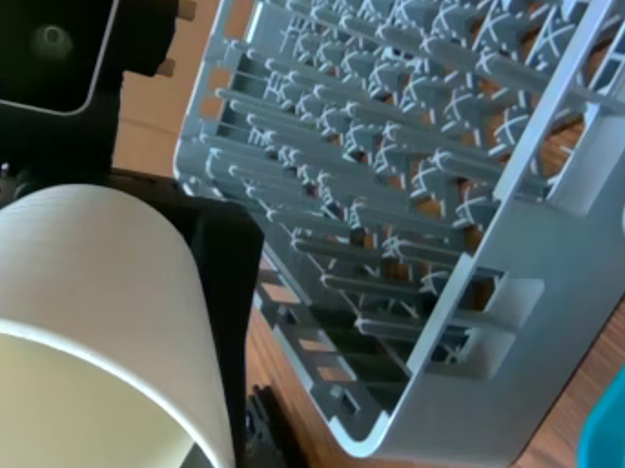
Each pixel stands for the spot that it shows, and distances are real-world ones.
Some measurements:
From the point at (x=514, y=457) to the point at (x=119, y=215) it is 323 millimetres.
From the point at (x=614, y=261) to the point at (x=409, y=126) it is 194 millimetres.
From the point at (x=611, y=119) to the point at (x=17, y=172) it is 252 millimetres.
From where the picture was taken, the point at (x=409, y=126) is about 467 millimetres away.
